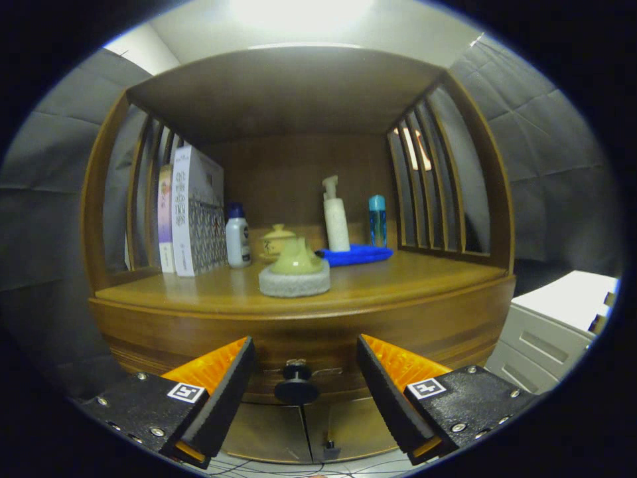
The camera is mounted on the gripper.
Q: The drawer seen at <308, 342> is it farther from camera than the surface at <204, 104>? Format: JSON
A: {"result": false}
